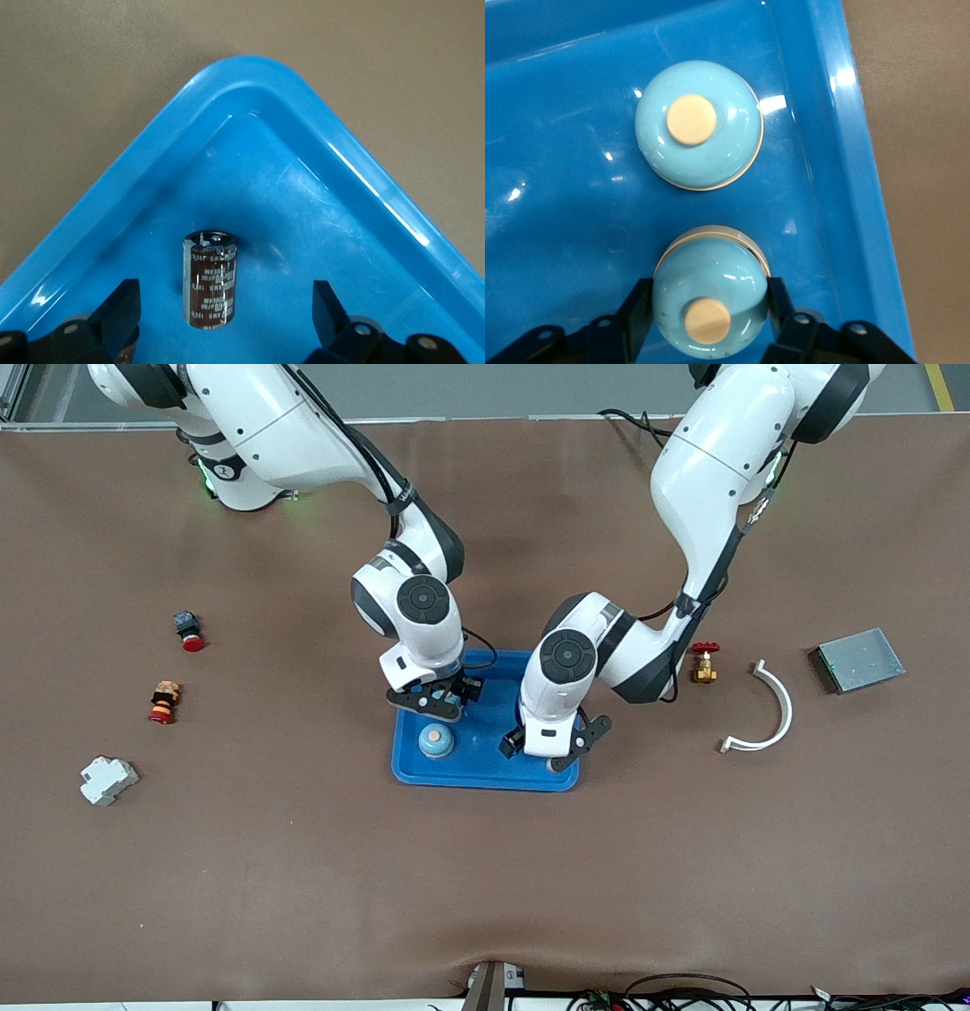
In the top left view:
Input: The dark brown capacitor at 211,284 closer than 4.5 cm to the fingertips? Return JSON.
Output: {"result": true}
